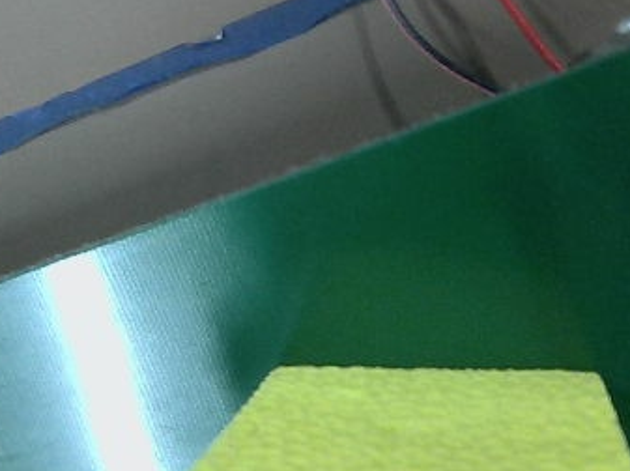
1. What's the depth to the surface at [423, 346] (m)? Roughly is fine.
0.16
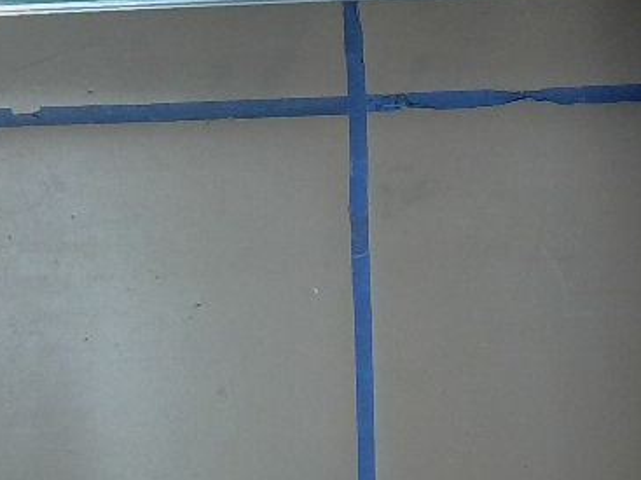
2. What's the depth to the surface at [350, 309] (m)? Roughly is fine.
0.47
